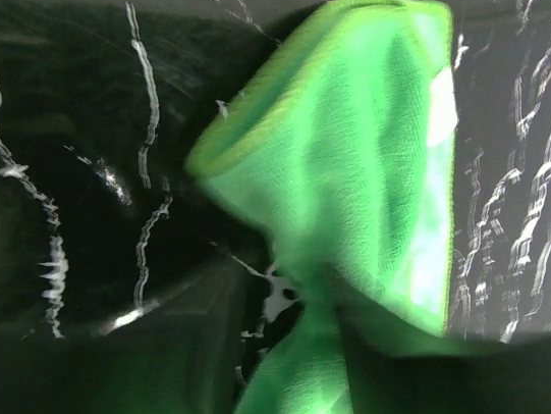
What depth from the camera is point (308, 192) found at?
0.127 m

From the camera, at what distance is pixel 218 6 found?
0.419 feet

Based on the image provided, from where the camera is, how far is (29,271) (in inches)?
4.65

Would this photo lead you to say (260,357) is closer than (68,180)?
No

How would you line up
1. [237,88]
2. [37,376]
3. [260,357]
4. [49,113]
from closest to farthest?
[37,376] → [49,113] → [237,88] → [260,357]

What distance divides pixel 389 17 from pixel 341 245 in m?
0.077

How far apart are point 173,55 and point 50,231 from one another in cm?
6.5

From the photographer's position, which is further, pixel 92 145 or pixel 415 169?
pixel 415 169

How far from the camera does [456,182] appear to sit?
0.739ft

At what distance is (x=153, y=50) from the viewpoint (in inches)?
4.75

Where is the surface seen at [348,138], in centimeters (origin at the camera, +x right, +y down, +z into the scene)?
(2.4, -2.2, 12.8)

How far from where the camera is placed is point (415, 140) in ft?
0.461

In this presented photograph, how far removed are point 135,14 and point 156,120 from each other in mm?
31

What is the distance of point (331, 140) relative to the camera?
0.413 feet

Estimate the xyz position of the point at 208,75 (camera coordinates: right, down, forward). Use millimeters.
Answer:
(-22, -43, 132)

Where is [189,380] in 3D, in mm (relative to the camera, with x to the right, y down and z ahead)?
(-24, 48, 110)

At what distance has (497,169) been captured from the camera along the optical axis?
0.808ft

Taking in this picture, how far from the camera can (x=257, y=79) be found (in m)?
0.140

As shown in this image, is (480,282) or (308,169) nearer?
(308,169)

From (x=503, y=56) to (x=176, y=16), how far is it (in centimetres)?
18.7

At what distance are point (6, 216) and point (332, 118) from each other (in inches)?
3.91

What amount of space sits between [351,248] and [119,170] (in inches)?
3.12

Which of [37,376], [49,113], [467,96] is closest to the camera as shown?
[37,376]
